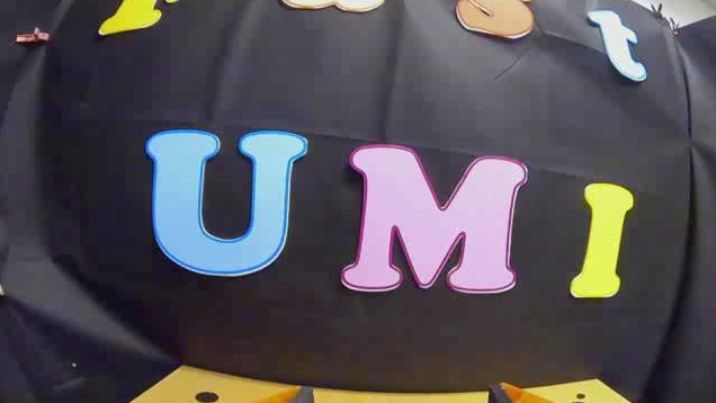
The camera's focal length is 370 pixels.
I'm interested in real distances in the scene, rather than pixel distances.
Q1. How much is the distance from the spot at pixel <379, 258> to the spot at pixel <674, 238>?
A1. Roughly 82.6 centimeters

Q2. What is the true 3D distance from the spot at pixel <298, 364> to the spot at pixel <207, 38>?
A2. Roughly 90.9 centimeters

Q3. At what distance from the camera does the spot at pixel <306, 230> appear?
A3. Roughly 73.8 centimeters

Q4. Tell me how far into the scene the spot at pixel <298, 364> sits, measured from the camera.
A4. Roughly 74.3 centimeters

